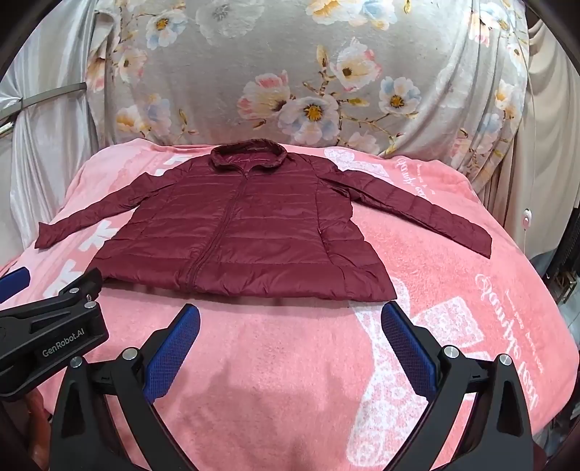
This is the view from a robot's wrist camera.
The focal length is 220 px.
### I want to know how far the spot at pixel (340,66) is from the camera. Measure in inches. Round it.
Its depth is about 21 inches.

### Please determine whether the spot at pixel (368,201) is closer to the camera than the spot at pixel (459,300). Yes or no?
no

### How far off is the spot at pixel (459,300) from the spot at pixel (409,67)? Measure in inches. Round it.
They're about 29 inches apart.

